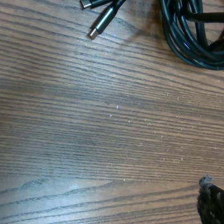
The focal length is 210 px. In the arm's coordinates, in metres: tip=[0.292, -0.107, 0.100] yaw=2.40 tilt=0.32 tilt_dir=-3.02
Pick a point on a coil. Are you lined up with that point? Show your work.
Coil: at (221, 39)
Going straight down, the gripper lands at: (73, 128)
Offset right in the image ≈ 0.135 m
Offset up in the image ≈ 0.083 m
Image right, in the arm's axes = (cos(yaw), sin(yaw)) = (cos(2.40), sin(2.40)) = (-0.737, 0.675)
Image up, in the arm's axes = (-sin(yaw), cos(yaw)) = (-0.675, -0.737)
Move = offset right * image right + offset up * image up = 0.135 * (-0.737, 0.675) + 0.083 * (-0.675, -0.737) = (-0.156, 0.030) m
Target = tip + move = (0.292, -0.107) + (-0.156, 0.030) = (0.136, -0.077) m
Length of the move = sqrt((-0.156)^2 + 0.030^2) = 0.159 m
Lined up (within 0.02 m)? 0.159 >= 0.02, so no
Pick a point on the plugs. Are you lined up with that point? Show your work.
Plugs: at (101, 23)
Going straight down, the gripper lands at: (73, 128)
Offset right in the image ≈ 0.023 m
Offset up in the image ≈ 0.092 m
Image right, in the arm's axes = (cos(yaw), sin(yaw)) = (cos(2.40), sin(2.40)) = (-0.737, 0.675)
Image up, in the arm's axes = (-sin(yaw), cos(yaw)) = (-0.675, -0.737)
Move = offset right * image right + offset up * image up = 0.023 * (-0.737, 0.675) + 0.092 * (-0.675, -0.737) = (-0.079, -0.052) m
Target = tip + move = (0.292, -0.107) + (-0.079, -0.052) = (0.213, -0.159) m
Length of the move = sqrt((-0.079)^2 + (-0.052)^2) = 0.095 m
Lined up (within 0.02 m)? 0.095 >= 0.02, so no
